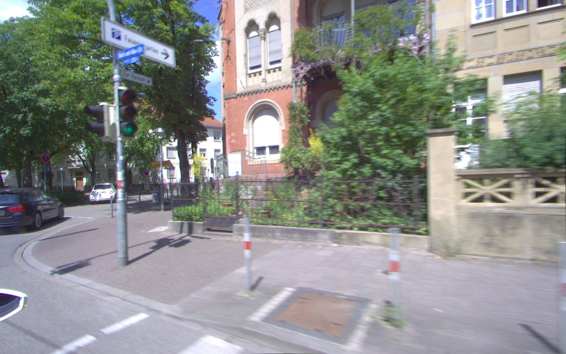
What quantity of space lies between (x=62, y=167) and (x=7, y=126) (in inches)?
1504

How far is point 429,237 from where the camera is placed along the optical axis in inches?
202

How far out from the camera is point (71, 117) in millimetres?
19118

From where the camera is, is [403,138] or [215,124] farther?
[215,124]

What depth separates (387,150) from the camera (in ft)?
18.4

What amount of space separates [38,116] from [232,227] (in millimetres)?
19379

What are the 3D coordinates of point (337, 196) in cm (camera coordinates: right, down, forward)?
(118, 29, 628)

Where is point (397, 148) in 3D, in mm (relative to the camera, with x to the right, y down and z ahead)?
(2211, -638, 5612)

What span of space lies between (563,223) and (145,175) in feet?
160

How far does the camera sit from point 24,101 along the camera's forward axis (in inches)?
690

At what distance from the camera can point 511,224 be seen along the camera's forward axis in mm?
4525

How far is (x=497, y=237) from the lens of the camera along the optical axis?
461 cm

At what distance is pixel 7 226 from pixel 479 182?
12619 millimetres

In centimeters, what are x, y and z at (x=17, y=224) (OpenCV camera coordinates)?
(-831, 127, 904)

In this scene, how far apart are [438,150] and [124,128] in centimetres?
544

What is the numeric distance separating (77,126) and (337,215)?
79.1 ft

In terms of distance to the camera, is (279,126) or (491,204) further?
(279,126)

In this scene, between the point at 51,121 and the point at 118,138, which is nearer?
the point at 118,138

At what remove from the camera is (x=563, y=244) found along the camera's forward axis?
425cm

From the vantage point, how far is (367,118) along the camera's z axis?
567cm

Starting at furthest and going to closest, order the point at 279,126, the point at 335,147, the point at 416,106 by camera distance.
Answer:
the point at 279,126 → the point at 335,147 → the point at 416,106

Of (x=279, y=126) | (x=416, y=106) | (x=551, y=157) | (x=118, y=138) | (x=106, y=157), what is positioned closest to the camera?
(x=551, y=157)

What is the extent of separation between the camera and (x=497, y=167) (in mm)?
4886
